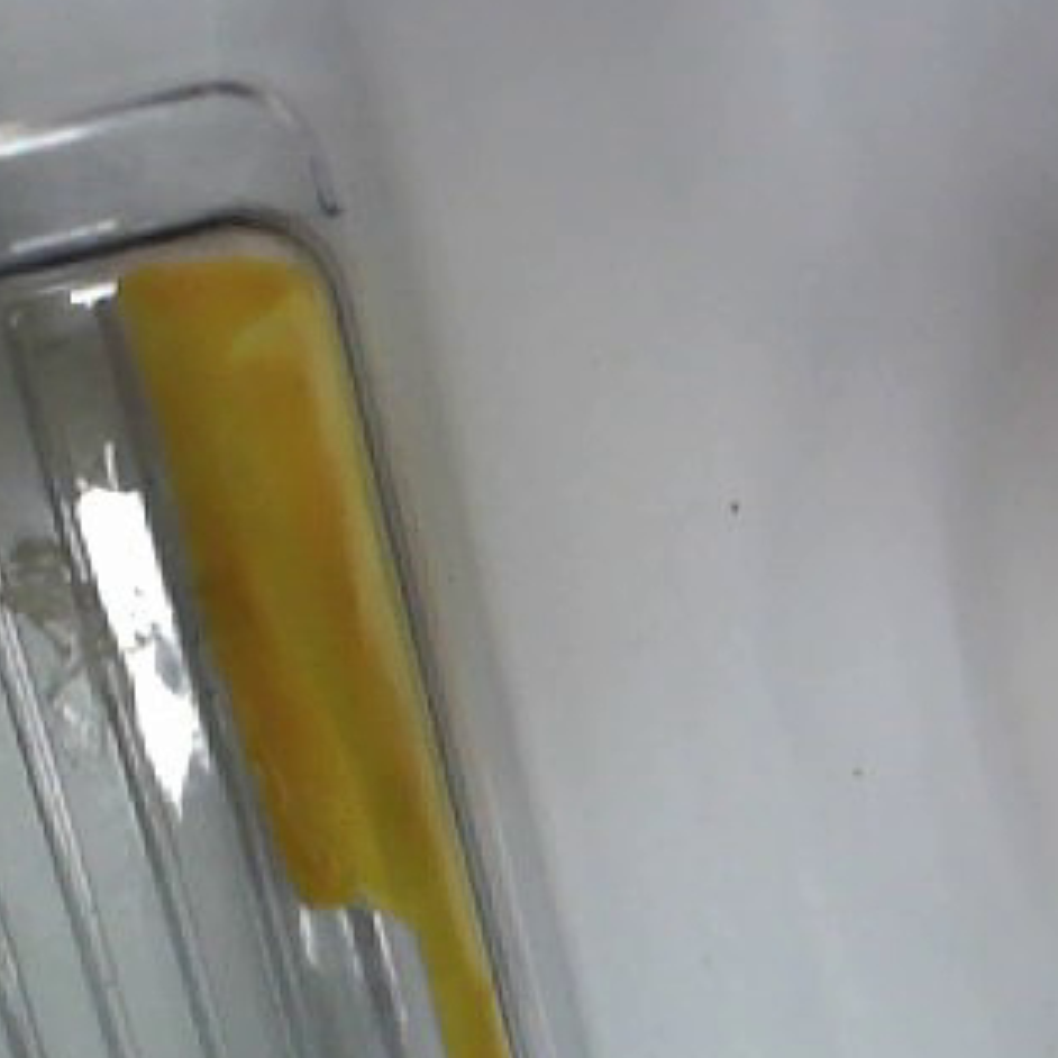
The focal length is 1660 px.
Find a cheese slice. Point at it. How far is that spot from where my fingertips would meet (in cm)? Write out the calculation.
Where the fingertips would meet: at (494, 814), depth ≈ 12.1 cm
Cheese slice: at (318, 658), depth ≈ 19.8 cm
Forward = object depth - fingertip depth = 19.8 - 12.1 = 7.7 cm
Right of the fingertips ≈ -2.1 cm
Down from the fingertips ≈ 0.2 cm
Total distance = √(forward² + right² + down²) = √(7.7² + (-2.1)² + 0.2²) = 8.0 cm
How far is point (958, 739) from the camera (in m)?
0.223
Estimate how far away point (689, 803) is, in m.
0.220
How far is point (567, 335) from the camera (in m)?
0.208
